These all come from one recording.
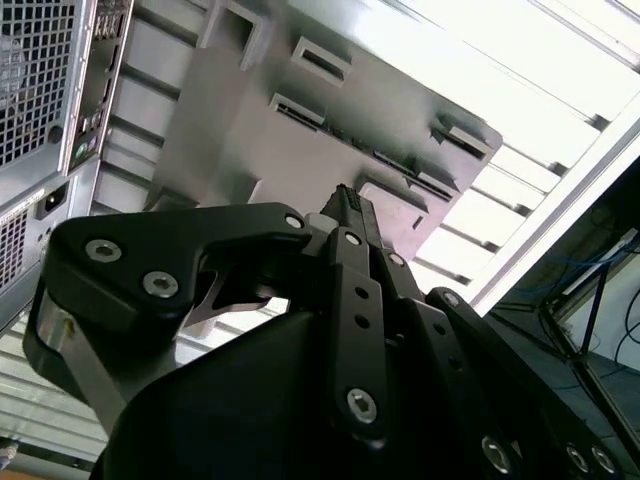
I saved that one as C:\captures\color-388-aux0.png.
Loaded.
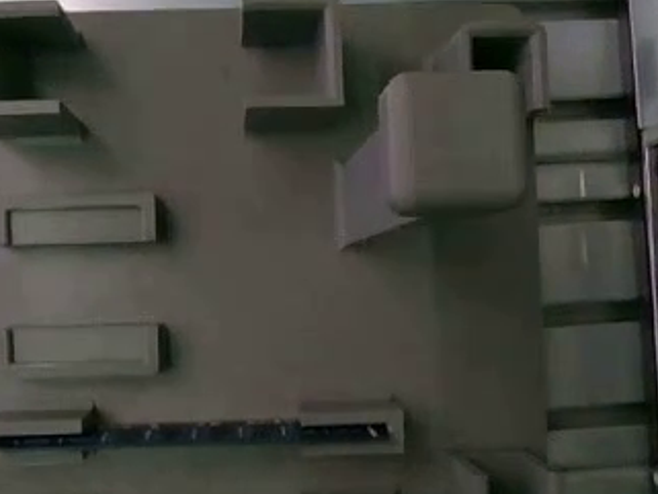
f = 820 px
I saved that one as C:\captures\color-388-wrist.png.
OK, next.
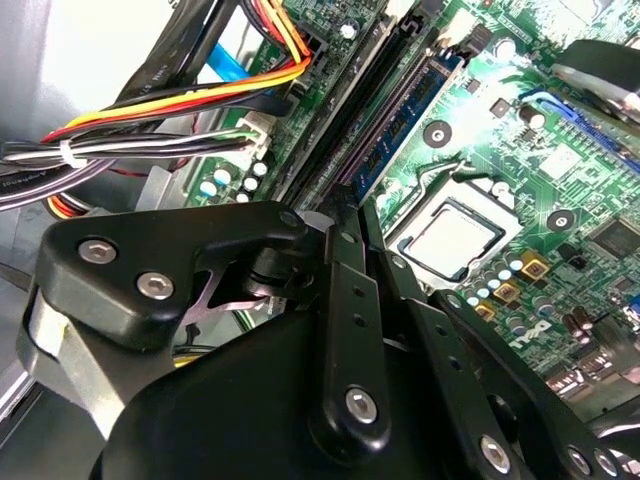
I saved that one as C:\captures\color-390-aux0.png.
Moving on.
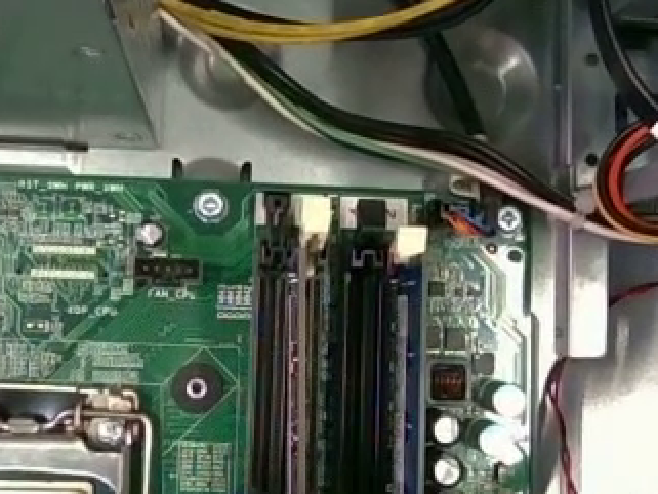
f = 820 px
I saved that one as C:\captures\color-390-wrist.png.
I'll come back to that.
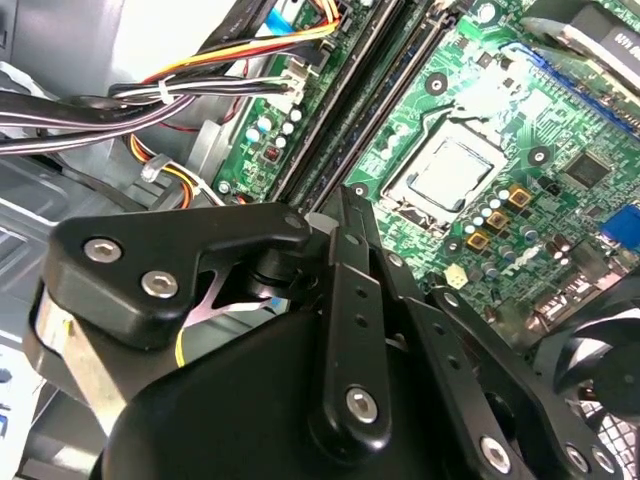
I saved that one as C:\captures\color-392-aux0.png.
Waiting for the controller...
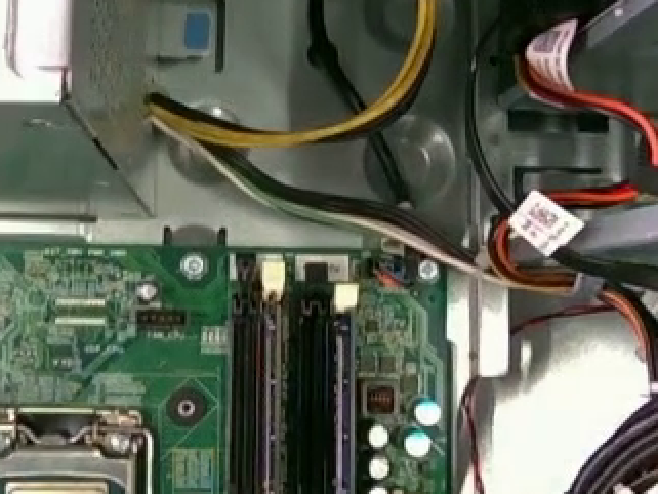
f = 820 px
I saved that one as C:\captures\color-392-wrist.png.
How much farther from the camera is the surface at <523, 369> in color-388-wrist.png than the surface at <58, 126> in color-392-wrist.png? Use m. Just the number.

0.192

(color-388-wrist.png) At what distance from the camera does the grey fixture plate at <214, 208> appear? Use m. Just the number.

0.300

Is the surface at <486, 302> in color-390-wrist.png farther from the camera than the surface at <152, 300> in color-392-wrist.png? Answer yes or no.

no

